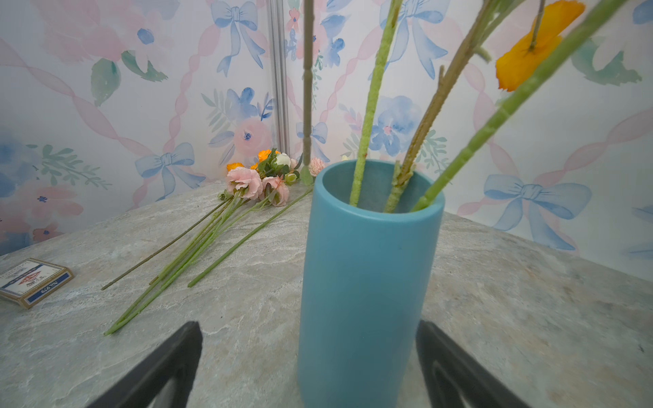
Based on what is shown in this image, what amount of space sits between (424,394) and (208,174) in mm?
688

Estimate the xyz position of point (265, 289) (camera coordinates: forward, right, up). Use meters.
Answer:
(0.341, -0.064, -0.120)

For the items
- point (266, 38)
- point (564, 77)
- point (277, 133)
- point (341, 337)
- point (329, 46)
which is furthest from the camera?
point (277, 133)

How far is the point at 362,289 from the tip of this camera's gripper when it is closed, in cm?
4.1

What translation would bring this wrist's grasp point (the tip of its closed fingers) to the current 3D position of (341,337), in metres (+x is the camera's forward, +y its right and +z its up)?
(0.048, 0.021, -0.028)

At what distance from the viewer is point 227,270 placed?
37.3 cm

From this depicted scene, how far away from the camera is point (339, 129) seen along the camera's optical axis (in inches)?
27.04

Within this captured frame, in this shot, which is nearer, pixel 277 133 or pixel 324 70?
pixel 324 70

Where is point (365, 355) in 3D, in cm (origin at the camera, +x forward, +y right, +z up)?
(14.4, 3.5, -8.9)

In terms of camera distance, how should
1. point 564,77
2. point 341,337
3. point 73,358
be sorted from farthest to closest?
point 564,77 > point 73,358 > point 341,337

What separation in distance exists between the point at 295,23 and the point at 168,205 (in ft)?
1.944

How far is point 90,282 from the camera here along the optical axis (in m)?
0.356

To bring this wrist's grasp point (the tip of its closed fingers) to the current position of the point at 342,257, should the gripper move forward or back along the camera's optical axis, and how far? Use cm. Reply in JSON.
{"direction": "forward", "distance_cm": 2.5}

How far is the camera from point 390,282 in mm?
118

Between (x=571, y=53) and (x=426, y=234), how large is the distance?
7.8 cm

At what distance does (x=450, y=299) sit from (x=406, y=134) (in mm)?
370

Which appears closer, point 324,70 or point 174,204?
point 174,204

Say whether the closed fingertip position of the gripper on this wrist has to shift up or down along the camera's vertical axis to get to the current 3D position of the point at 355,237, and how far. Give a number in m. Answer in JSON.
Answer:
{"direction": "up", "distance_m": 0.035}

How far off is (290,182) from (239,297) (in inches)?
11.53

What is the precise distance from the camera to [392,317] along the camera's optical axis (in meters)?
0.130

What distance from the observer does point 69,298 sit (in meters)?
0.332

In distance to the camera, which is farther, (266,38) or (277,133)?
(277,133)

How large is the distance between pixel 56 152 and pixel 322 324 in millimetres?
621

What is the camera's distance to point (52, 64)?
415mm

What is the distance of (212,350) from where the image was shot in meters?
0.269

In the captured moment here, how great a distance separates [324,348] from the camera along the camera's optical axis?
0.155 m

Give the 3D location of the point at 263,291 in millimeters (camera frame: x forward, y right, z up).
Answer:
(338, -68, -122)
